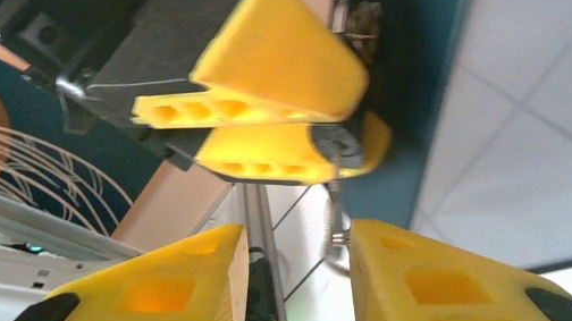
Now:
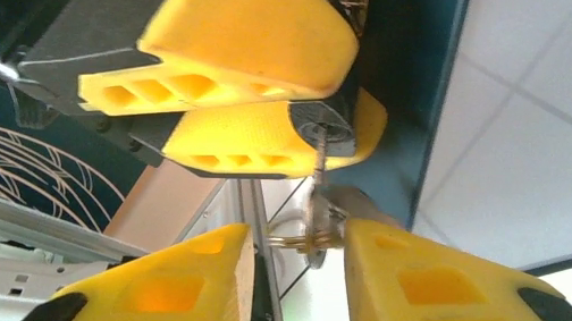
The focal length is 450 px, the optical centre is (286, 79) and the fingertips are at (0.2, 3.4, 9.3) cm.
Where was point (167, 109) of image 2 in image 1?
[206, 125]
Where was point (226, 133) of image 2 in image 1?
[252, 145]
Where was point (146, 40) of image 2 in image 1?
[198, 73]
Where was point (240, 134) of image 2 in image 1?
[264, 146]
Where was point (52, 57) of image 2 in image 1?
[116, 82]
